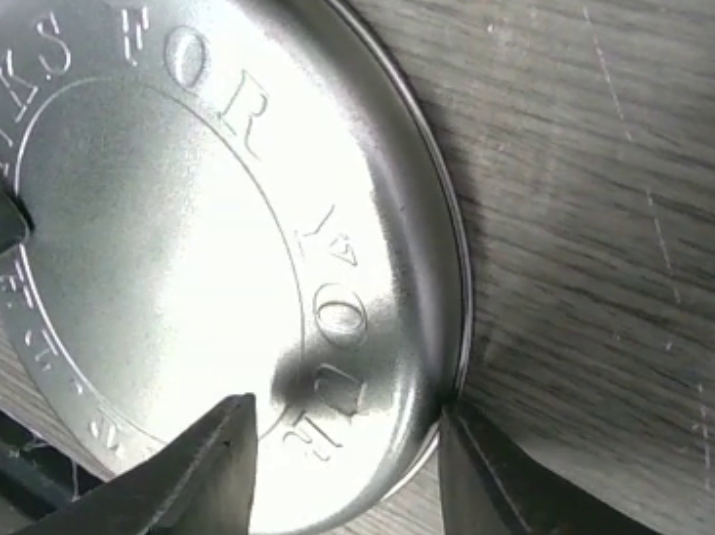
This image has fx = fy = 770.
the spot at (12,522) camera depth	25.0 cm
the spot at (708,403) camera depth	12.1 cm
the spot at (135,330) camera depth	17.1 cm
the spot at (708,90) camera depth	10.7 cm
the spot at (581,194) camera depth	12.1 cm
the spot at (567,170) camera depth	12.1 cm
